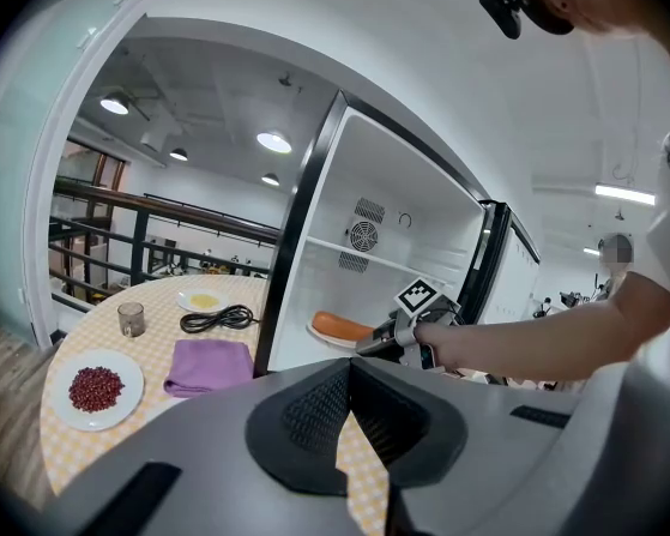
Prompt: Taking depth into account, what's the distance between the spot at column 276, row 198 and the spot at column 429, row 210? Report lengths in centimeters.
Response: roughly 459.7 centimetres

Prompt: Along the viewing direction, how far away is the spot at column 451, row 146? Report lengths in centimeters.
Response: Maybe 114.0 centimetres.

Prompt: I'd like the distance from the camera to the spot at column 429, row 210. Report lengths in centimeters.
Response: The depth is 41.7 centimetres.

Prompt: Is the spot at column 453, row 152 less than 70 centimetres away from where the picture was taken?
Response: no

